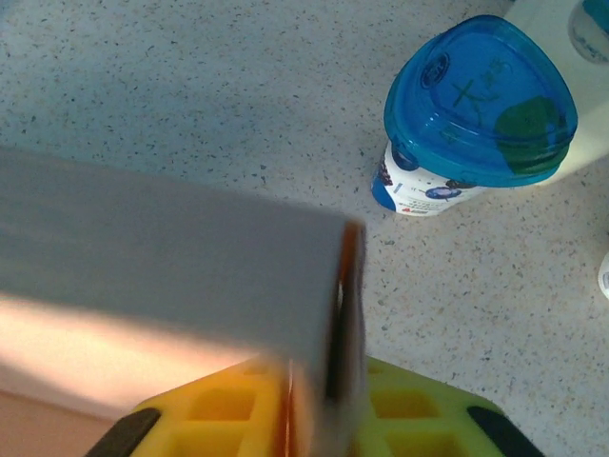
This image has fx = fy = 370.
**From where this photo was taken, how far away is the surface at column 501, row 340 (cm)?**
Its depth is about 25.9 cm.

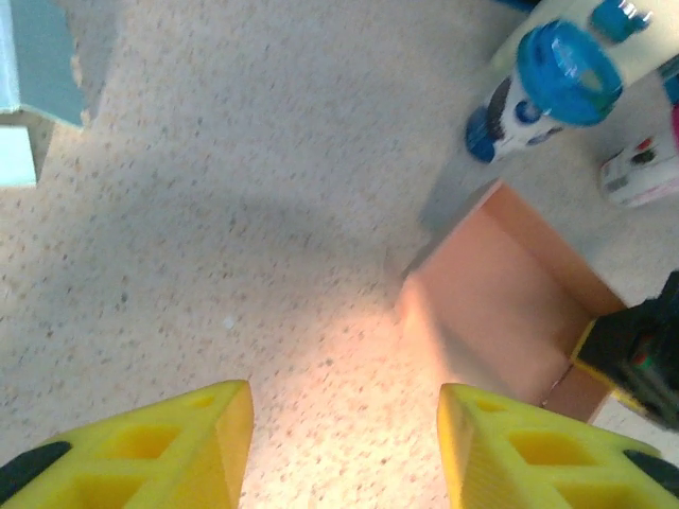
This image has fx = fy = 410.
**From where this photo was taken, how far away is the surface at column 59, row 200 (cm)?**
Its depth is about 25.3 cm.

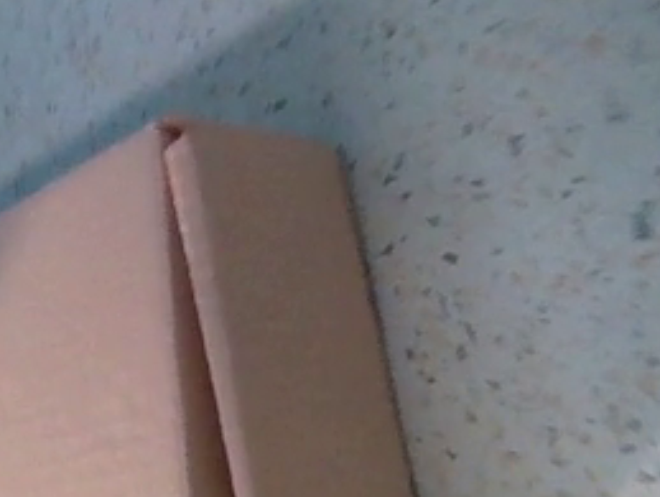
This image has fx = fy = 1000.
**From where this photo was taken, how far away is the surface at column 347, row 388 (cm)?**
Its depth is about 18.0 cm.

